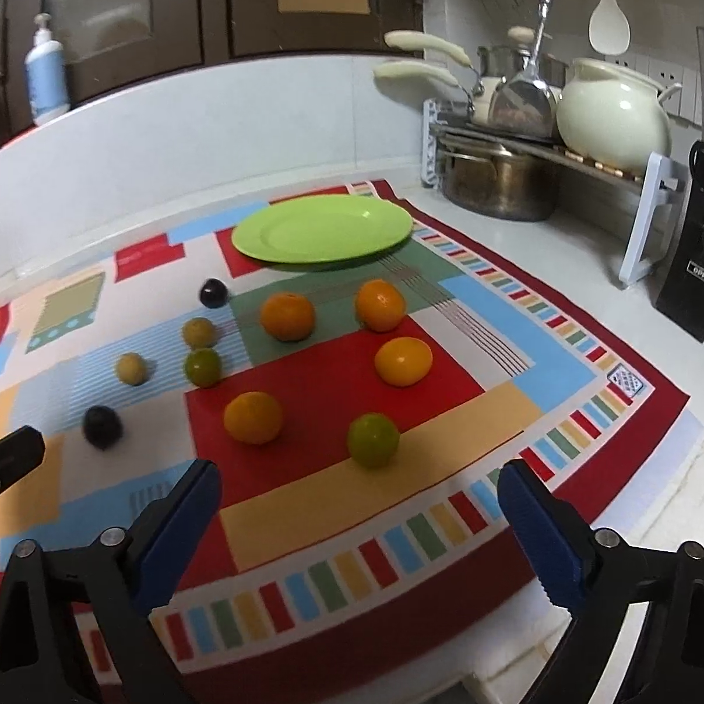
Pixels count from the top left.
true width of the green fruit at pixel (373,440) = 2.8 cm.
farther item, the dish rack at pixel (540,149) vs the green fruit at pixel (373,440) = The dish rack.
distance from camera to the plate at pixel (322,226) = 44.5 cm.
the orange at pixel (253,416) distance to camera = 19.3 cm.
